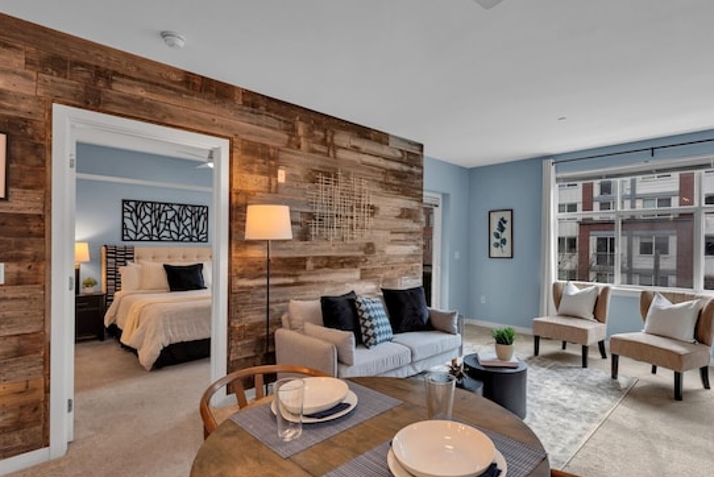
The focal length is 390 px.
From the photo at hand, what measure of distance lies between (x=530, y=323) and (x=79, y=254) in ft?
19.8

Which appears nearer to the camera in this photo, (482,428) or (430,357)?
(482,428)

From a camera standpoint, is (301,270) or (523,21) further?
(301,270)

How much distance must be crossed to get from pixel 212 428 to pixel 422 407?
2.36 ft

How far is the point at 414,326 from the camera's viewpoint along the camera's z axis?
3.81 meters

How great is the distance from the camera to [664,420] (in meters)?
2.72

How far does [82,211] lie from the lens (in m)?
5.33

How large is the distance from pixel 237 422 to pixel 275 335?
198 centimetres

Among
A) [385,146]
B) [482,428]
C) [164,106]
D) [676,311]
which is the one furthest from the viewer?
[385,146]

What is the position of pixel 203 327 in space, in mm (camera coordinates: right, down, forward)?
(-1650, 968, 4257)

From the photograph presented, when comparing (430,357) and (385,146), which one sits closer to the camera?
(430,357)

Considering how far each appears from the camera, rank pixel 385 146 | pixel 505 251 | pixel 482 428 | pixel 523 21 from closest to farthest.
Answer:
pixel 482 428 < pixel 523 21 < pixel 385 146 < pixel 505 251

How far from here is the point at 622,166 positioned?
4611mm

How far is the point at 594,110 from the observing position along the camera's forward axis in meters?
3.54

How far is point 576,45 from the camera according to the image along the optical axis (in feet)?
8.00

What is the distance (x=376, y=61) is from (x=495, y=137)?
233 cm

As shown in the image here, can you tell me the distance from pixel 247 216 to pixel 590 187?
4498 millimetres

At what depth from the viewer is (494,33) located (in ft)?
7.67

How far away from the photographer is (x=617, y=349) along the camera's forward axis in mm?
3502

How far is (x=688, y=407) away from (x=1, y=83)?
5.17m

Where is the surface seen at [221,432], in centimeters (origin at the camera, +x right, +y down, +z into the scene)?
(-40, 58, 117)

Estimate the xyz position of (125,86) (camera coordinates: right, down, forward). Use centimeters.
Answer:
(-154, -101, 270)

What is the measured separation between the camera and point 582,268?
5.16 metres
